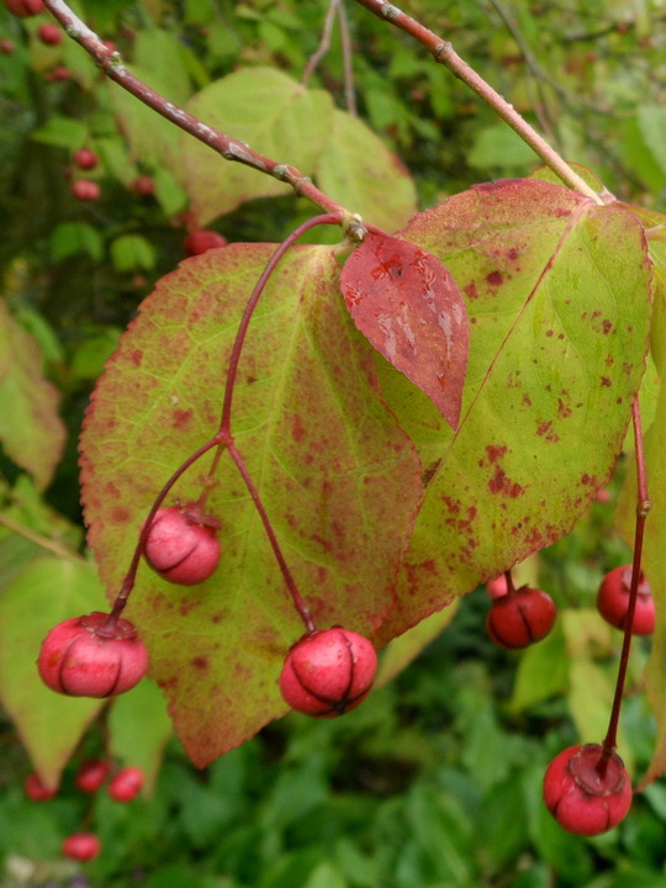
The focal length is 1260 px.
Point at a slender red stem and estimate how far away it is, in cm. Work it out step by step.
Position in the image: (226, 443)
Opposite edges: (111, 624), (307, 221)
Size in pixels = √((307 − 111)² + (624 − 221)²) = 448 px
Physical size ≈ 5.3 cm
Distance from the camera = focal length × physical size / size in pixels = 1260 × 5.3 / 448 = 14.9 cm
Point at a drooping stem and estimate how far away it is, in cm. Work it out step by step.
Position in the image: (632, 595)
Opposite edges: (602, 772), (635, 395)
Size in pixels = √((635 − 602)² + (772 − 395)²) = 378 px
Physical size ≈ 4.6 cm
Distance from the camera = focal length × physical size / size in pixels = 1260 × 4.6 / 378 = 15.3 cm
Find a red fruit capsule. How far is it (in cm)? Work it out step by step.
Position in the image: (93, 656)
Opposite edges: (37, 660), (147, 654)
Size in pixels = √((147 − 37)² + (660 − 654)²) = 110 px
Physical size ≈ 1.3 cm
Distance from the camera = focal length × physical size / size in pixels = 1260 × 1.3 / 110 = 14.9 cm
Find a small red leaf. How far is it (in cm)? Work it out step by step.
Position in the image: (411, 315)
Opposite edges: (366, 236), (458, 421)
Size in pixels = √((458 − 366)² + (421 − 236)²) = 207 px
Physical size ≈ 2.4 cm
Distance from the camera = focal length × physical size / size in pixels = 1260 × 2.4 / 207 = 14.6 cm
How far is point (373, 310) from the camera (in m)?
0.14
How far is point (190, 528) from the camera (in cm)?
14.8
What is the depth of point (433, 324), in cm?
14.4
